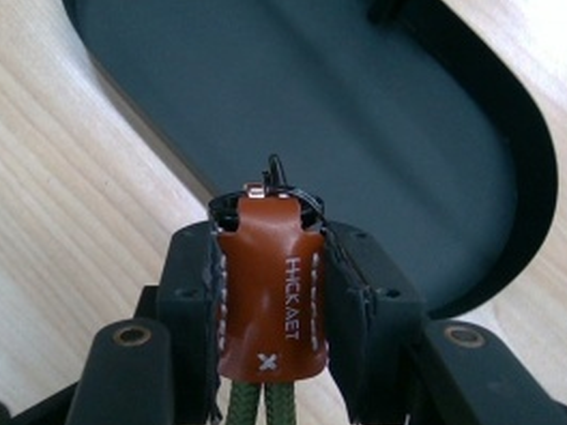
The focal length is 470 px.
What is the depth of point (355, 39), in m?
0.269
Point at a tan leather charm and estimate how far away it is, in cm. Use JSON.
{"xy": [271, 344], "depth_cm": 9.4}
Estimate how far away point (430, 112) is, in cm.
26.4
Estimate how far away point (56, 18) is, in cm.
26.5
